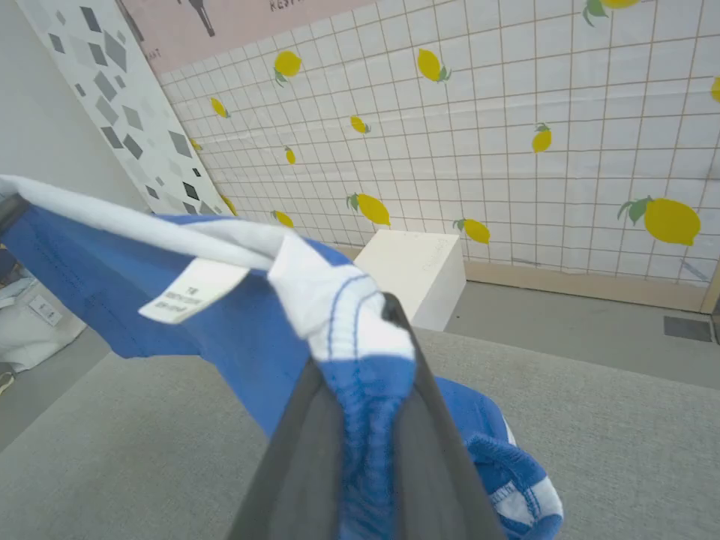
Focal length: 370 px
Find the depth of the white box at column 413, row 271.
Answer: 80.2cm.
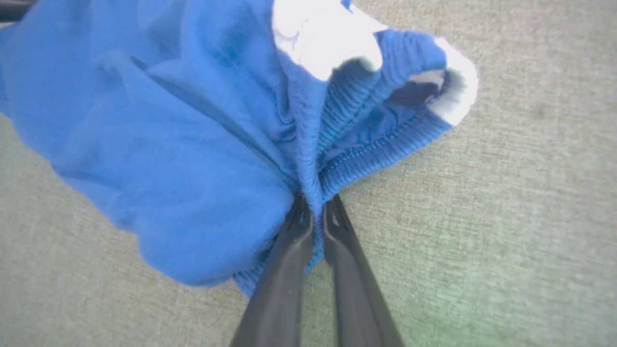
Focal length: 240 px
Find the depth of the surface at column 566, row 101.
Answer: 8.3cm.
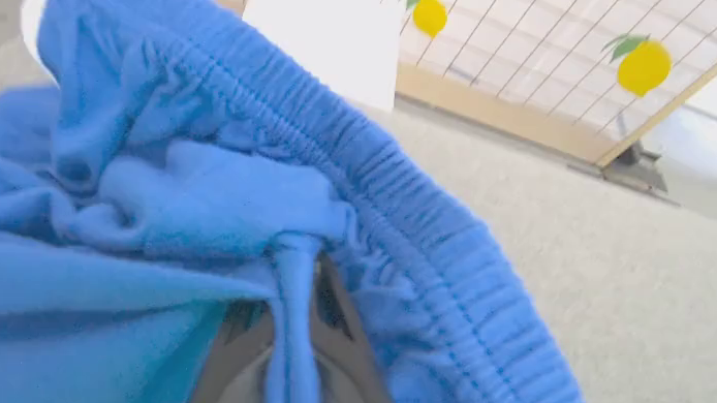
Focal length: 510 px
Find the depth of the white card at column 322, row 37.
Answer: 71.4cm.
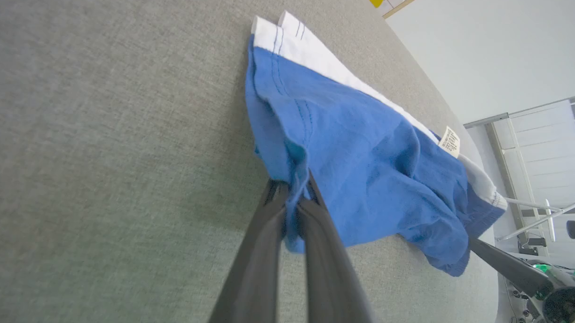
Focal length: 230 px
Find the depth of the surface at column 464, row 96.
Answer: 135.2cm.
